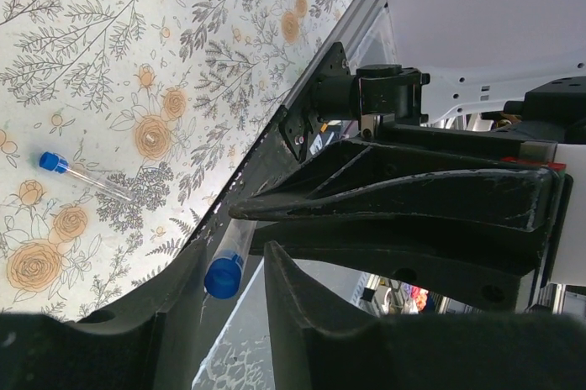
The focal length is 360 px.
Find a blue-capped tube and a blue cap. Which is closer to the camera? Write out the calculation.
Blue-capped tube: at (222, 278), depth ≈ 12.8 cm
Blue cap: at (51, 160), depth ≈ 26.4 cm
Compare the depths: 12.8 < 26.4
Closer: blue-capped tube
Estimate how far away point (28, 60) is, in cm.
25.2
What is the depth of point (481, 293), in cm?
14.7
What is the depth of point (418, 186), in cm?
14.6
